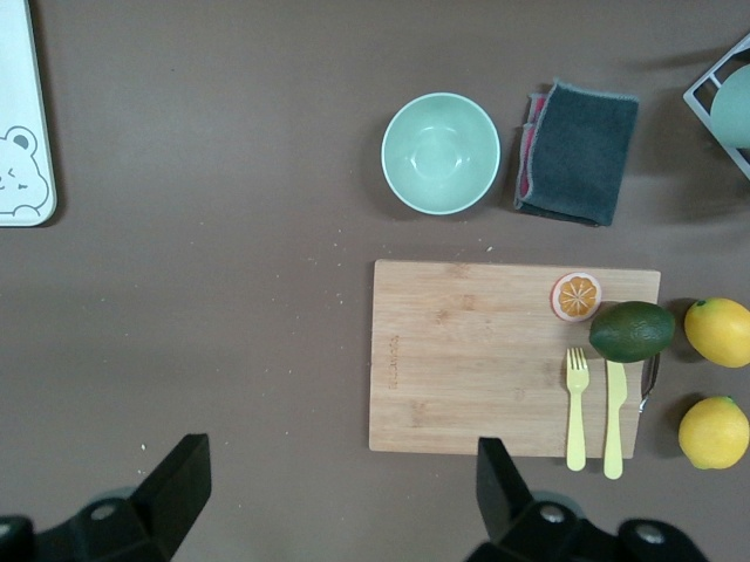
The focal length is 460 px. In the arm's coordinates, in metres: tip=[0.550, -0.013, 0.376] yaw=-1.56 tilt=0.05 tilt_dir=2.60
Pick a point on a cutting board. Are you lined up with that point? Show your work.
Cutting board: pixel (470, 338)
Where the gripper would land: (373, 283)
Gap right in the picture ≈ 0.112 m
Gap up in the picture ≈ -0.066 m
Picture right, in the arm's axes = (cos(yaw), sin(yaw)) = (cos(-1.56), sin(-1.56)) = (0.011, -1.000)
Picture up, in the arm's axes = (-sin(yaw), cos(yaw)) = (1.000, 0.011)
Move = gap right × picture right + gap up × picture up = 0.112 × (0.011, -1.000) + (-0.066) × (1.000, 0.011) = (-0.065, -0.113) m
New position = tip + move = (0.550, -0.013) + (-0.065, -0.113) = (0.485, -0.126) m
Distance to move = √((-0.065)² + (-0.113)²) = 0.130 m
Lined up (within 0.02 m)? 0.130 ≥ 0.02, so no
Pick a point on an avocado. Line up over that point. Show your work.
Avocado: pixel (631, 330)
Where the gripper would land: (373, 283)
Gap right in the picture ≈ 0.268 m
Gap up in the picture ≈ -0.042 m
Picture right, in the arm's axes = (cos(yaw), sin(yaw)) = (cos(-1.56), sin(-1.56)) = (0.011, -1.000)
Picture up, in the arm's axes = (-sin(yaw), cos(yaw)) = (1.000, 0.011)
Move = gap right × picture right + gap up × picture up = 0.268 × (0.011, -1.000) + (-0.042) × (1.000, 0.011) = (-0.039, -0.268) m
New position = tip + move = (0.550, -0.013) + (-0.039, -0.268) = (0.511, -0.281) m
Distance to move = √((-0.039)² + (-0.268)²) = 0.271 m
Already lined up (within 0.02 m)? 0.271 ≥ 0.02, so no
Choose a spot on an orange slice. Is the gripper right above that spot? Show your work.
Orange slice: pixel (577, 293)
Where the gripper would land: (373, 283)
Gap right in the picture ≈ 0.232 m
Gap up in the picture ≈ -0.012 m
Picture right, in the arm's axes = (cos(yaw), sin(yaw)) = (cos(-1.56), sin(-1.56)) = (0.011, -1.000)
Picture up, in the arm's axes = (-sin(yaw), cos(yaw)) = (1.000, 0.011)
Move = gap right × picture right + gap up × picture up = 0.232 × (0.011, -1.000) + (-0.012) × (1.000, 0.011) = (-0.009, -0.232) m
New position = tip + move = (0.550, -0.013) + (-0.009, -0.232) = (0.541, -0.245) m
Distance to move = √((-0.009)² + (-0.232)²) = 0.232 m
Lined up (within 0.02 m)? 0.232 ≥ 0.02, so no
